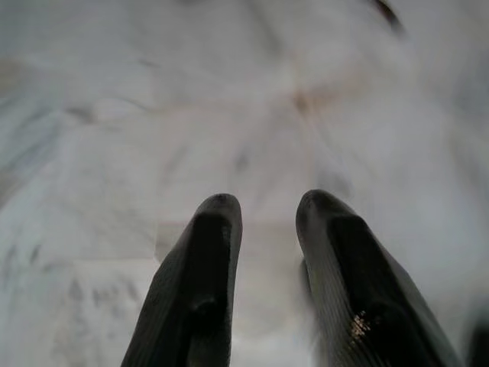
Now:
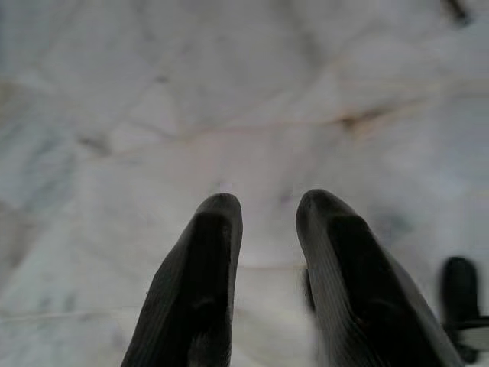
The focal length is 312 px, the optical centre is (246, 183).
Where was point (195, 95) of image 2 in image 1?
[172, 75]
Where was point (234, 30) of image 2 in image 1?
[211, 24]
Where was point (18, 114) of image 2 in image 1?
[17, 86]
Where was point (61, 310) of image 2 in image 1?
[29, 262]
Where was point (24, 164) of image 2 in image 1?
[15, 129]
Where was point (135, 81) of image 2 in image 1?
[122, 62]
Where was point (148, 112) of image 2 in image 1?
[130, 88]
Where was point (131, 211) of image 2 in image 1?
[104, 173]
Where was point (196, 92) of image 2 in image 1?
[173, 72]
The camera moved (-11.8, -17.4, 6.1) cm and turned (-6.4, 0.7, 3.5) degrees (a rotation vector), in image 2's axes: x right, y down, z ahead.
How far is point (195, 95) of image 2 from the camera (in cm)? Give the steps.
Match in image 1: (172, 75)
Lens distortion: small
Without the rotation = (172, 75) rotated by (6.4, -0.7, -3.5) degrees = (157, 39)
Disparity in y = 39 - 95 = -56 px
Pixels from centre = 39 - 183 = -144 px
Depth = (focal length · move down - pixels from centre · move ahead) / disparity = (312 · (-17.4) - (-144) · 6.1) / (-56) = (-5428.8 - (-878.4)) / (-56) = -4550.4 / (-56) = 81.3 cm
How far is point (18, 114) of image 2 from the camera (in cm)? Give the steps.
Match in image 1: (17, 86)
Lens distortion: small
Without the rotation = (17, 86) rotated by (6.4, -0.7, -3.5) degrees = (-5, 60)
Disparity in y = 60 - 114 = -54 px
Pixels from centre = 60 - 183 = -123 px
Depth = (focal length · move down - pixels from centre · move ahead) / disparity = (312 · (-17.4) - (-123) · 6.1) / (-54) = (-5428.8 - (-750.3)) / (-54) = -4678.5 / (-54) = 86.6 cm
